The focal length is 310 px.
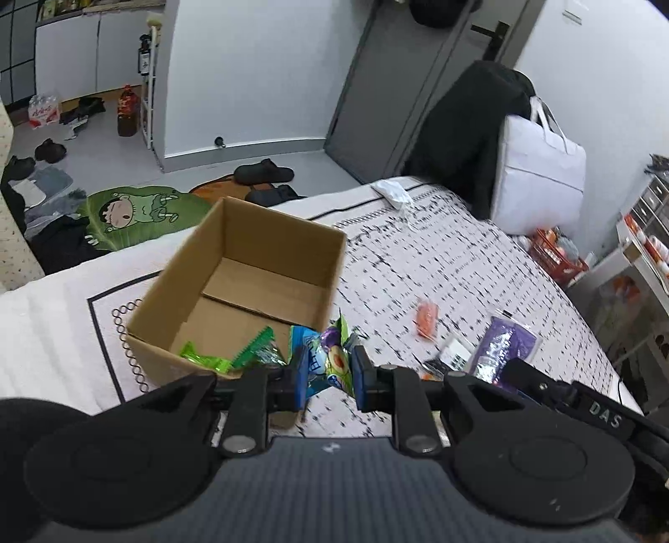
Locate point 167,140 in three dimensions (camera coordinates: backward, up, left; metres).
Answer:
(-1.111, 0.600, 0.705)

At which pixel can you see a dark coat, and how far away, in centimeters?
(468, 125), 59.8 centimeters

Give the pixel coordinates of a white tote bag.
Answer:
(540, 176)

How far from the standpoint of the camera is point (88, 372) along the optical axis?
249mm

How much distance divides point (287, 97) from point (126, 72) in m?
1.41

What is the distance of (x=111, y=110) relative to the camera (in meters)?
1.46

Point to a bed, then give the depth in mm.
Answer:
(439, 251), 546 mm

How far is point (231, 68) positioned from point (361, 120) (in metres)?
0.71

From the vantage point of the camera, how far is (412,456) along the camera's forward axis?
5.7 centimetres

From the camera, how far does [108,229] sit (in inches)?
35.51

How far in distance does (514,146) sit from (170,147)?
129.4cm

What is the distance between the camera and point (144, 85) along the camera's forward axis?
1.13m

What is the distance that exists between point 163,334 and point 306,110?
4.895ft

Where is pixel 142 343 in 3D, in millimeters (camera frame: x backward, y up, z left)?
(-204, -50, 144)

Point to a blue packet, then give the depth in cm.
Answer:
(320, 359), 13.7 cm

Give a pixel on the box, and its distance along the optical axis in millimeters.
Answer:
(251, 284), 383 millimeters

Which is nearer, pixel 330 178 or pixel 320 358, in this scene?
pixel 320 358

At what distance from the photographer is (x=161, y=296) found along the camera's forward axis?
0.830ft

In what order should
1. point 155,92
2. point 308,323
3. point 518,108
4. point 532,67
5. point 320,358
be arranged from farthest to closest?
point 155,92 → point 532,67 → point 518,108 → point 308,323 → point 320,358

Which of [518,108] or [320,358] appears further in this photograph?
[518,108]

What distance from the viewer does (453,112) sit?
62.2 cm

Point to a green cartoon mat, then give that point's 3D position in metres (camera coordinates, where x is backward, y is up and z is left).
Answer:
(138, 211), at (-1.003, 0.258, 0.731)

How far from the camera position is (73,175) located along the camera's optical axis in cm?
101.6
